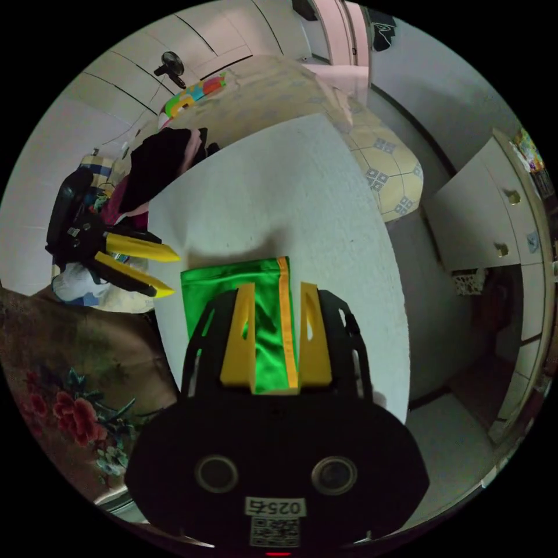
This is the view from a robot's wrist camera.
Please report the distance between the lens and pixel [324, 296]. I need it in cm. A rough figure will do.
10 centimeters
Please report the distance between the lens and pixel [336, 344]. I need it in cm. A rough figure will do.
7 centimeters
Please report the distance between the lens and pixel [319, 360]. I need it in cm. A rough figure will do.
7 centimeters
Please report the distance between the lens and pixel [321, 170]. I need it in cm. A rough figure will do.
17 centimeters
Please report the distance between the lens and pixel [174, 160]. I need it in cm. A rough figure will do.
27 centimeters
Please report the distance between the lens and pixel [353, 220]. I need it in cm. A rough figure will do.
17 centimeters
